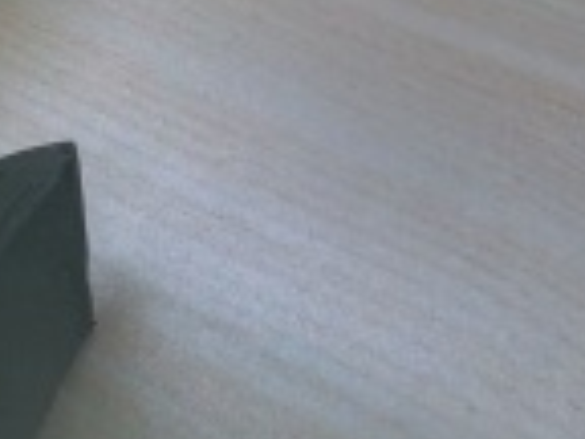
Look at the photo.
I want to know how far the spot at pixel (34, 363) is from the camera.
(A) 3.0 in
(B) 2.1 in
A
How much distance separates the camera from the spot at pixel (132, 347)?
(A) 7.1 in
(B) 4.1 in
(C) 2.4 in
B
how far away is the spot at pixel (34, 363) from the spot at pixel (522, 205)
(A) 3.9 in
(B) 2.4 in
B
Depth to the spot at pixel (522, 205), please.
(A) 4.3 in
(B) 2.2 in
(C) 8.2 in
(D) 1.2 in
A
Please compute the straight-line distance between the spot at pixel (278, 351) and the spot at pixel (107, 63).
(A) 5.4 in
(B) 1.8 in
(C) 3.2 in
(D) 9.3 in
B
